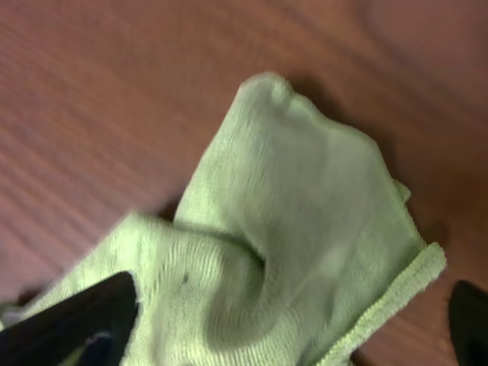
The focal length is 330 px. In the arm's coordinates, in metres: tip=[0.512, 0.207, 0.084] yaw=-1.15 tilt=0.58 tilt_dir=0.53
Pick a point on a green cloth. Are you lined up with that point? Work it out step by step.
Green cloth: pixel (290, 258)
Going straight down, the gripper lands at: (301, 268)
Gap right in the picture ≈ -0.006 m
Gap up in the picture ≈ 0.005 m
Picture right, in the arm's axes = (cos(yaw), sin(yaw)) = (cos(-1.15), sin(-1.15)) = (0.408, -0.913)
Picture up, in the arm's axes = (-sin(yaw), cos(yaw)) = (0.913, 0.408)
Move = gap right × picture right + gap up × picture up = -0.006 × (0.408, -0.913) + 0.005 × (0.913, 0.408) = (0.002, 0.008) m
New position = tip + move = (0.512, 0.207) + (0.002, 0.008) = (0.514, 0.215) m
Distance to move = √(0.002² + 0.008²) = 0.008 m
Lined up (within 0.02 m)? 0.008 < 0.02, so yes
